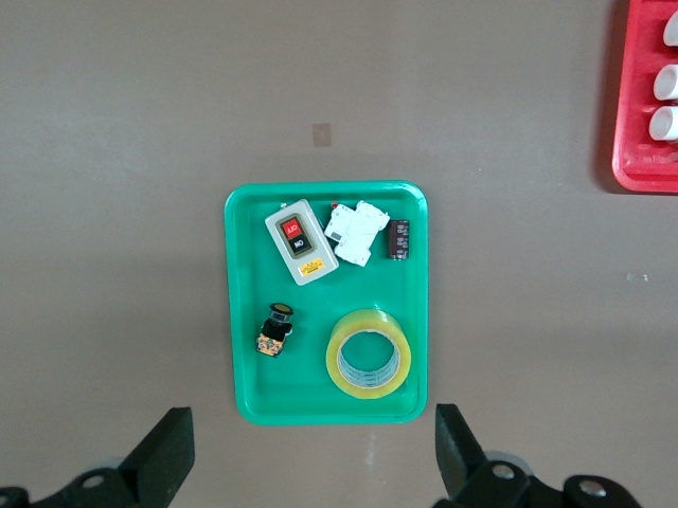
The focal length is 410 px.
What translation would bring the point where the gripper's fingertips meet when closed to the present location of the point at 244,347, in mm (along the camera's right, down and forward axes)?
(-123, 59, 393)

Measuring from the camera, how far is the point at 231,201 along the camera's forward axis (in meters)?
0.527

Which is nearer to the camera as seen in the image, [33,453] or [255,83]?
[255,83]

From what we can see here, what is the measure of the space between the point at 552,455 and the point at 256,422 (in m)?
0.438

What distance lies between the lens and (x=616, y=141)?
52.5cm

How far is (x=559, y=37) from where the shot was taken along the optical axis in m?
0.523

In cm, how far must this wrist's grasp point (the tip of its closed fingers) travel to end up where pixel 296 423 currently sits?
44.8

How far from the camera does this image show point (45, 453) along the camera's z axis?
61.4cm

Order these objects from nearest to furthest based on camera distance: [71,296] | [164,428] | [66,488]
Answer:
1. [66,488]
2. [164,428]
3. [71,296]

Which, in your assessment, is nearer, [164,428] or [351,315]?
[164,428]

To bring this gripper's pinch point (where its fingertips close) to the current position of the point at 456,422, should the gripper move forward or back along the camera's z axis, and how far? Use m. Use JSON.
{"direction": "back", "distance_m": 0.033}

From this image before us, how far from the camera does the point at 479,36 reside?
1.718 feet

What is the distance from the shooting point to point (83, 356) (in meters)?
0.591

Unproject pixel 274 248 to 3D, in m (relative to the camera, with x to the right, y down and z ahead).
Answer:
(-0.092, -0.014, 0.562)

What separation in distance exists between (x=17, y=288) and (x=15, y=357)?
0.103 m

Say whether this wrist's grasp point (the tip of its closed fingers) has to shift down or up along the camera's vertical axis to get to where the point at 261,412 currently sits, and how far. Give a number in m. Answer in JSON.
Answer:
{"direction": "down", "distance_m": 0.154}

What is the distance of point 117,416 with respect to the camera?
0.604 meters

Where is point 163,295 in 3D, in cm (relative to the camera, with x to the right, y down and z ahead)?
(-25.2, 5.3, 57.7)

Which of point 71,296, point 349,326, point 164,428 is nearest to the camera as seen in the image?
point 164,428

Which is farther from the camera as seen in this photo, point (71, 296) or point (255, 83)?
point (71, 296)

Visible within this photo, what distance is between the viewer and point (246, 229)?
1.812 ft

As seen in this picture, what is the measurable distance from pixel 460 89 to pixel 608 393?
0.481m

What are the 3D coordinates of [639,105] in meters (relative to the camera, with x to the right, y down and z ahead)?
(0.389, -0.201, 0.533)

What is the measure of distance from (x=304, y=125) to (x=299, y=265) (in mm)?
186

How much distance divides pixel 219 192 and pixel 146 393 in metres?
0.315

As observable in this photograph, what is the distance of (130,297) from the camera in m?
0.578
